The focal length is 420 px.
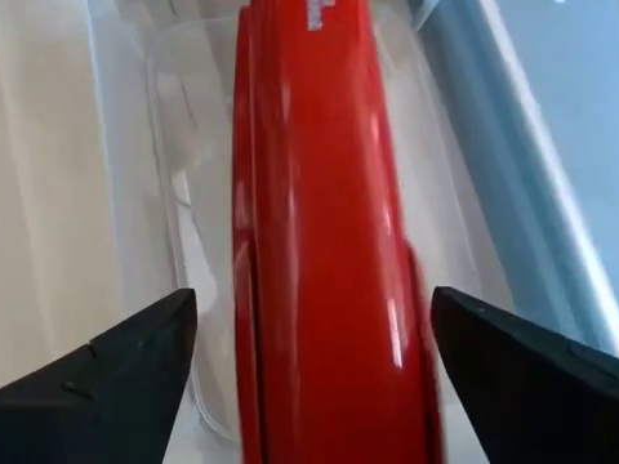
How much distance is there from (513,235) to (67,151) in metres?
0.187

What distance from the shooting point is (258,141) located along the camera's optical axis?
101 mm

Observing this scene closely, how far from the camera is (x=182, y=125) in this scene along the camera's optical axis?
0.175m

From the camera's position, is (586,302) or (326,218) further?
(586,302)

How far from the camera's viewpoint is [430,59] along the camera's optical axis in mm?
192

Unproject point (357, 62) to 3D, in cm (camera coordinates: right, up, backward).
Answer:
(1.1, 4.1, -10.1)

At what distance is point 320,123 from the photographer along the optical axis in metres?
0.096

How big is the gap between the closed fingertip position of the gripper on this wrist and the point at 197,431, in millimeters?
83

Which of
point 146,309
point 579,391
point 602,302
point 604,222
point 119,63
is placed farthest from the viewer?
point 604,222

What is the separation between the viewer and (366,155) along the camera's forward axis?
0.096 m

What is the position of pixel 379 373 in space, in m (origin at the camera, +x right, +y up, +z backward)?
(0.014, -0.029, -0.085)

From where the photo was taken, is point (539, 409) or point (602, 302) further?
point (602, 302)

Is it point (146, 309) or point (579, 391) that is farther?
point (146, 309)

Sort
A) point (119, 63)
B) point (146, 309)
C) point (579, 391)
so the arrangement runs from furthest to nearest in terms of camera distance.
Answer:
1. point (119, 63)
2. point (146, 309)
3. point (579, 391)

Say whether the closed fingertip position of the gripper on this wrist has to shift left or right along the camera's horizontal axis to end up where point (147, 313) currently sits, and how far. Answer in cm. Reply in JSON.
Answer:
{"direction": "left", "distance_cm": 3.7}

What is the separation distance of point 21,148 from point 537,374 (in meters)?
0.191

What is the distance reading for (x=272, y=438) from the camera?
0.278 ft

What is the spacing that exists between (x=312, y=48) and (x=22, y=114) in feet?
0.453

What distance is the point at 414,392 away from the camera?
0.086 metres

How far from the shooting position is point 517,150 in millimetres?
168

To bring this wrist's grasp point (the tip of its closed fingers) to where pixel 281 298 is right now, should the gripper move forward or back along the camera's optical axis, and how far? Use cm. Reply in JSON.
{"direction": "back", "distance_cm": 2.1}

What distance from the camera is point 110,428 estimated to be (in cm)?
6.1

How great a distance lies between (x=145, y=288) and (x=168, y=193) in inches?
1.55

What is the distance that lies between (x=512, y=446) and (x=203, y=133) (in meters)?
0.151

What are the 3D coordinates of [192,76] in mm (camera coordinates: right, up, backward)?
(-52, 68, -180)

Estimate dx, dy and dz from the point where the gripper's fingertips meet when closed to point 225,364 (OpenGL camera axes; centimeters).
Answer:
(-3.6, -3.2, -4.9)

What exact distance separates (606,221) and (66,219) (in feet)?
0.773
